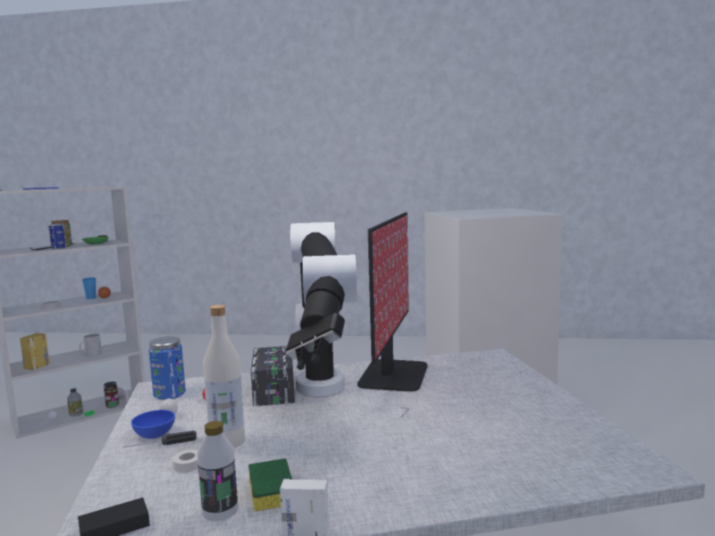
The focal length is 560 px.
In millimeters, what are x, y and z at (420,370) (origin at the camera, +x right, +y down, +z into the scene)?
(179, 290, 1579)

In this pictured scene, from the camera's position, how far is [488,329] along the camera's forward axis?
216.4cm

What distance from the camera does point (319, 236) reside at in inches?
52.49

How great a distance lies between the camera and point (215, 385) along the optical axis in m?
1.15

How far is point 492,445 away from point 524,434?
9.1cm

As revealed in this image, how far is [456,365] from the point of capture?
163.5cm

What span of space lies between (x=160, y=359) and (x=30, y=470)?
149.9 cm

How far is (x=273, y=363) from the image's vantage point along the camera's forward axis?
56.15 inches

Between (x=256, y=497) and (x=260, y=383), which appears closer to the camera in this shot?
(x=256, y=497)

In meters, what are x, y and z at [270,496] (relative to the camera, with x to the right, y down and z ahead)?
(-0.149, 0.391, 0.954)

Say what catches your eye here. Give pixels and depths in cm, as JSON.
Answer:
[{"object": "screwdriver", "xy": [173, 439], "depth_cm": 119.7}, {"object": "box", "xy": [272, 376], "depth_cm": 138.3}]

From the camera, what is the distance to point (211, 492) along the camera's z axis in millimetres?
921

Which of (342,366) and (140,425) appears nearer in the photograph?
(140,425)

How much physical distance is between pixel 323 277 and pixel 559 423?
2.059 ft

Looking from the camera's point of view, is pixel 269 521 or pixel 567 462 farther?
pixel 567 462

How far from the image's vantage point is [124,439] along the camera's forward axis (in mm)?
1236

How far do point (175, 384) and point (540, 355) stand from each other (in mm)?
1434

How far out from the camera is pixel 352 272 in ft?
3.68
